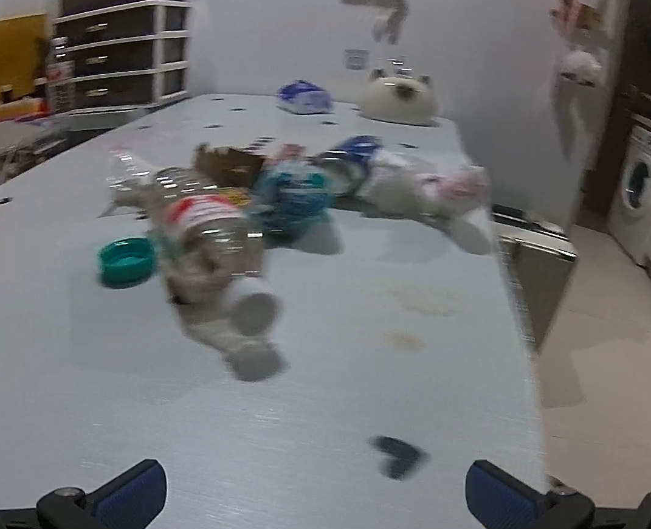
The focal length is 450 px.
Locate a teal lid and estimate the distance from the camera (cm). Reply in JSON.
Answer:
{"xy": [124, 262], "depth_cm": 36.1}

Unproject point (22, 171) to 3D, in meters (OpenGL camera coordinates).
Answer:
(-0.687, 0.254, -0.870)

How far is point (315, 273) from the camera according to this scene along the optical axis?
37.5 cm

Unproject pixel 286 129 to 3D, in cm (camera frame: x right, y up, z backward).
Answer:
(-7.3, 26.3, -85.3)

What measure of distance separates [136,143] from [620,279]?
99.27 inches

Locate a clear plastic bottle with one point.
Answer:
(210, 256)

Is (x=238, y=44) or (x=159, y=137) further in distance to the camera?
(x=238, y=44)

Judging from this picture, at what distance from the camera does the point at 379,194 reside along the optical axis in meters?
0.492

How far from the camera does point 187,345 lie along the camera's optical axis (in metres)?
0.282

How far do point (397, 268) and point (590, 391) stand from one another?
1383 millimetres

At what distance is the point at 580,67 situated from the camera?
37.53 inches

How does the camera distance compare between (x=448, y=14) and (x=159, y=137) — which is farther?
(x=448, y=14)

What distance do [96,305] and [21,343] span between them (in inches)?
2.61

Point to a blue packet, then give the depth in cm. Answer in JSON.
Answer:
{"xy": [304, 98], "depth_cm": 98.9}

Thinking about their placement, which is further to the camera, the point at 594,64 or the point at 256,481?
the point at 594,64

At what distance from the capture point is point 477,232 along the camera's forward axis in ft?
1.608

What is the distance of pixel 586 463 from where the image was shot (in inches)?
43.06

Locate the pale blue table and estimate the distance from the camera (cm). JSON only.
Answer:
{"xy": [255, 463], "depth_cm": 20.6}

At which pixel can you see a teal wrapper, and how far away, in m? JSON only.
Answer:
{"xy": [292, 198], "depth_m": 0.405}

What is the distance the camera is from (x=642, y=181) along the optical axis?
2422mm

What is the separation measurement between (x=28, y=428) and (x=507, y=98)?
123.5 centimetres

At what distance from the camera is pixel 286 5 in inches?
43.42

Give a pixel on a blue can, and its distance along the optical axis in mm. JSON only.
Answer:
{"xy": [347, 159], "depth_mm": 497}
